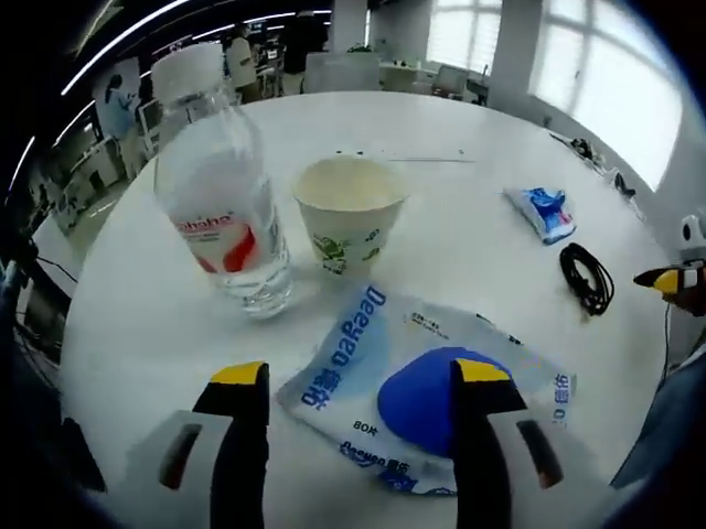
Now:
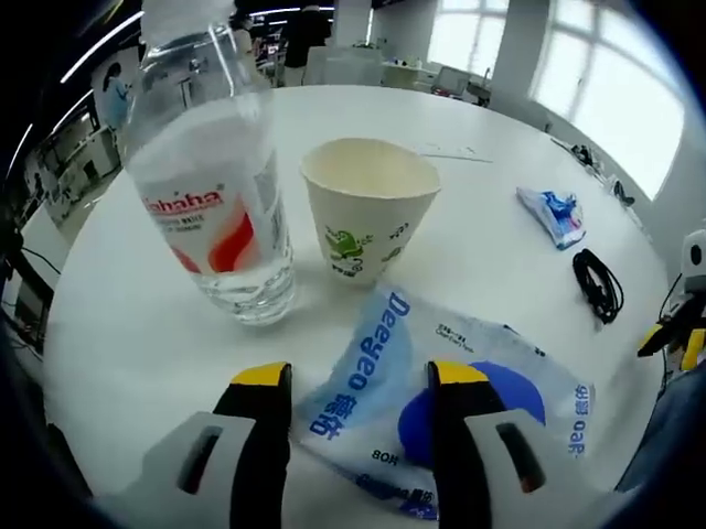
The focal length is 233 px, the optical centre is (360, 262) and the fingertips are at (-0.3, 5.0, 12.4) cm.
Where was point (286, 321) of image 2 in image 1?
[285, 311]
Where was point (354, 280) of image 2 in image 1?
[341, 276]
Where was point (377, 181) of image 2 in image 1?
[354, 196]
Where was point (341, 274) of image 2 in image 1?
[330, 272]
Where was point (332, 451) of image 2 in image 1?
[319, 420]
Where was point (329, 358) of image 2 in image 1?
[317, 339]
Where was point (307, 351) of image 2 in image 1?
[302, 334]
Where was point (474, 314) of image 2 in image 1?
[449, 303]
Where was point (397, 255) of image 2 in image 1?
[377, 254]
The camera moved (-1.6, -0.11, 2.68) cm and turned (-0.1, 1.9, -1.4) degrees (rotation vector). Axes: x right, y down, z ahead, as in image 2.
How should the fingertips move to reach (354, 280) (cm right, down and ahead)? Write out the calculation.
Same point in image 1: (341, 276)
Lens distortion: small
Without the rotation = (341, 276) rotated by (0.1, -1.9, 1.4) degrees = (333, 275)
Parallax in x = 333 − 354 = -21 px
Pixels from centre = 333 − 360 = -27 px
Depth = (focal length × move right − pixels from centre × move ahead) ÷ parallax = (233 × (-1.6) − (-27) × 2.68) ÷ (-21) = (-372.8 − (-72.36)) ÷ (-21) = -300.44 ÷ (-21) = 14.3 cm
Right of the camera = (x − centre x) × depth ÷ focal length = (354 − 360) × 14.3 ÷ 233 = -0.4 cm
Down from the camera = (y − centre y) × depth ÷ focal length = (280 − 262) × 14.3 ÷ 233 = 1.1 cm
Offset = (right, down, depth) − fingertips = (-0.4, 1.1, 14.3) − (-0.3, 5.0, 12.4) = (-0.1, -3.9, 1.9) cm
Would closing now pinch that exact spot? no
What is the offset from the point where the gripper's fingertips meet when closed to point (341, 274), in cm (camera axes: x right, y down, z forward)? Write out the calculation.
Same point in image 1: (330, 272)
Lens distortion: small
Without the rotation = (330, 272) rotated by (0.1, -1.9, 1.4) degrees = (322, 271)
Parallax in x = 322 − 341 = -19 px
Pixels from centre = 322 − 360 = -38 px
Depth = (focal length × move right − pixels from centre × move ahead) ÷ parallax = (233 × (-1.6) − (-38) × 2.68) ÷ (-19) = (-372.8 − (-101.84)) ÷ (-19) = -270.96 ÷ (-19) = 14.3 cm
Right of the camera = (x − centre x) × depth ÷ focal length = (341 − 360) × 14.3 ÷ 233 = -1.2 cm
Down from the camera = (y − centre y) × depth ÷ focal length = (274 − 262) × 14.3 ÷ 233 = 0.7 cm
Offset = (right, down, depth) − fingertips = (-1.2, 0.7, 14.3) − (-0.3, 5.0, 12.4) = (-0.9, -4.3, 1.9) cm
Would closing now pinch that exact spot? no
